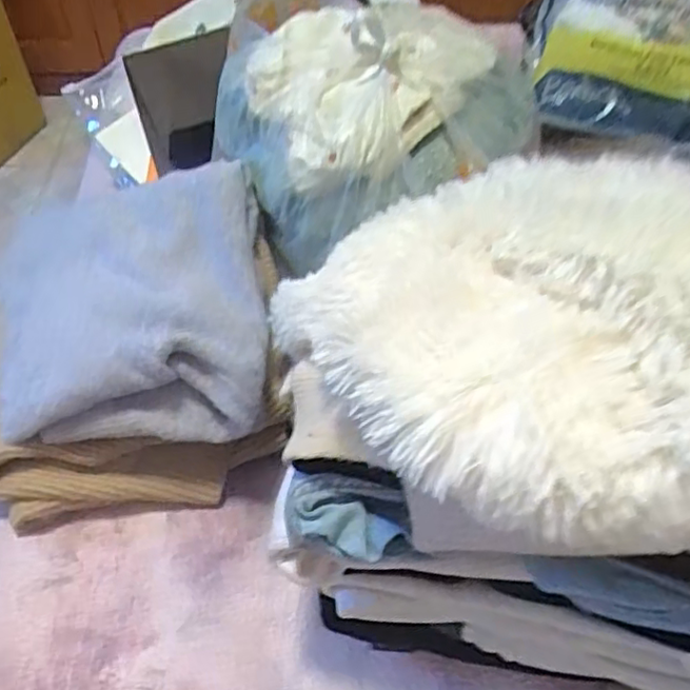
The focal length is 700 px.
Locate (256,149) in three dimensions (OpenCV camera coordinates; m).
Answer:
(-0.084, -0.180, 0.656)

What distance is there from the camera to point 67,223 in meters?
0.730

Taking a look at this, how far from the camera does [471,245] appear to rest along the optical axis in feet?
1.331

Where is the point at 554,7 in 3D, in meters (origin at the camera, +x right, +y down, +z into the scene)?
(0.246, -0.401, 0.909)

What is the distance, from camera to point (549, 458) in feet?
1.024

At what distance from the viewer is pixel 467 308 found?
0.372 m

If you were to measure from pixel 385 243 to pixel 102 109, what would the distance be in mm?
734

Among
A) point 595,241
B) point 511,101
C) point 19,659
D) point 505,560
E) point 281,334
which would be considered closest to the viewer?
point 595,241

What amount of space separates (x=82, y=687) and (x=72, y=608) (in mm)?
70

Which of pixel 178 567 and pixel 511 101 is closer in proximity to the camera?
pixel 178 567

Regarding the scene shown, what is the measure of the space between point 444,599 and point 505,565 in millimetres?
93

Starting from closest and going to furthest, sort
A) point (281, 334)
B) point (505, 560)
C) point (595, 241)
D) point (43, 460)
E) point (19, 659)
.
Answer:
point (595, 241), point (505, 560), point (281, 334), point (19, 659), point (43, 460)

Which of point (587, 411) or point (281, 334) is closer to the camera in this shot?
point (587, 411)

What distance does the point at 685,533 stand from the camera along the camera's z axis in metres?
0.311

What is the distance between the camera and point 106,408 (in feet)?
1.928

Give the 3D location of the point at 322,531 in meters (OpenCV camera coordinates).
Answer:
(-0.015, 0.120, 0.438)

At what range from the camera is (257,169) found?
2.165 ft

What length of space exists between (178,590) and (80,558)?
10.0 cm

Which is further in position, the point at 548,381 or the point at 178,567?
the point at 178,567

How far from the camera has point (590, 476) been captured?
309 mm

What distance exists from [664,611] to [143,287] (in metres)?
0.475

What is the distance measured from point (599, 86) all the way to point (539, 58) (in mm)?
74

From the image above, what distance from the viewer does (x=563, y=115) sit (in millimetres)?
843
